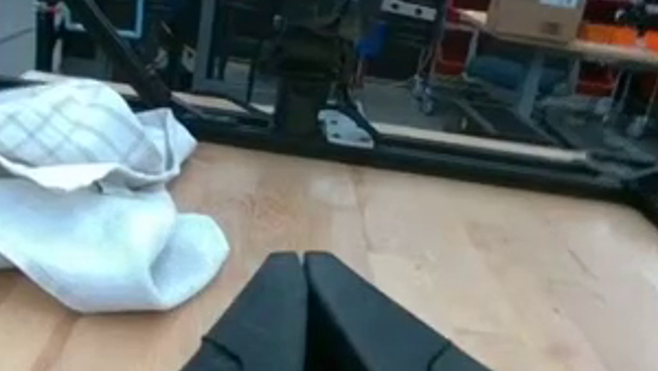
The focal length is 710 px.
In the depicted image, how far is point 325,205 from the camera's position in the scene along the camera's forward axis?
2.121ft

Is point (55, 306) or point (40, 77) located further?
point (40, 77)

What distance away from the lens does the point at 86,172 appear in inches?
17.88

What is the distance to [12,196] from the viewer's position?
17.15 inches

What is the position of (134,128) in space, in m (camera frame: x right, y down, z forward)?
(-0.145, -0.042, 0.516)

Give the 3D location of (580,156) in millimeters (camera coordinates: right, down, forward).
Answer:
(295, -35, 890)

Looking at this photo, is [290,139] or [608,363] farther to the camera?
[290,139]

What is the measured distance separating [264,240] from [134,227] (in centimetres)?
12.7

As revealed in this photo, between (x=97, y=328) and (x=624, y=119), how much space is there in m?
3.785

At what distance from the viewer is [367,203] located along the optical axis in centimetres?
67.1

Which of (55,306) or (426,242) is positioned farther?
(426,242)

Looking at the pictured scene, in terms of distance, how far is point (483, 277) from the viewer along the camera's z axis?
571 mm

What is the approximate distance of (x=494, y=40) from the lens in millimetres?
3386

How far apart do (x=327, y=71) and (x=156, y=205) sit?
12.19 inches

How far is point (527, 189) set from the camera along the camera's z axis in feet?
2.604

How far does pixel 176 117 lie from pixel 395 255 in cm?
30.0

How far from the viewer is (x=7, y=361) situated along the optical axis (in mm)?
360

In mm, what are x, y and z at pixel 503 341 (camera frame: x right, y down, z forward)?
(111, 101, 484)

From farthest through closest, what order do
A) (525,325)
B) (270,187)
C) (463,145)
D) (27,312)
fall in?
(463,145) → (270,187) → (525,325) → (27,312)

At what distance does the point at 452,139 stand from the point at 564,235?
248mm

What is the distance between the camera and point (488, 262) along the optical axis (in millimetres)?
600

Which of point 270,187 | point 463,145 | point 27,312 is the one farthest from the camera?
point 463,145

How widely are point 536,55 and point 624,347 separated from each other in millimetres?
2958
